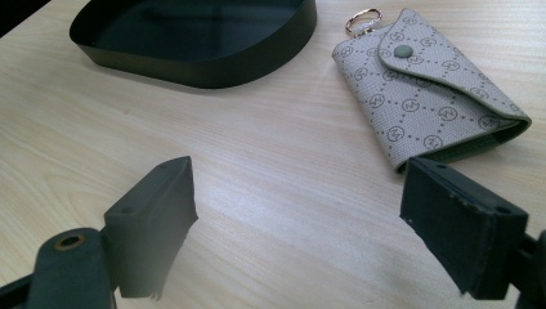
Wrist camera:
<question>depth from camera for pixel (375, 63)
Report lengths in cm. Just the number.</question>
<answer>17.1</answer>
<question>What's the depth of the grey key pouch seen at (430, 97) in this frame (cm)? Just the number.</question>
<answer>14.9</answer>
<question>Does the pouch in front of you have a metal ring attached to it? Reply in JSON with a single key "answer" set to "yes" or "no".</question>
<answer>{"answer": "yes"}</answer>
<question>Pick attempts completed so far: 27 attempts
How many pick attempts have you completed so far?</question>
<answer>I have completed 27 pick attempts so far.</answer>
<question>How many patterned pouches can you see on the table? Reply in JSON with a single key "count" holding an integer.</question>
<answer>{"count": 1}</answer>
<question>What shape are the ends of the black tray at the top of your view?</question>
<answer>Rounded</answer>
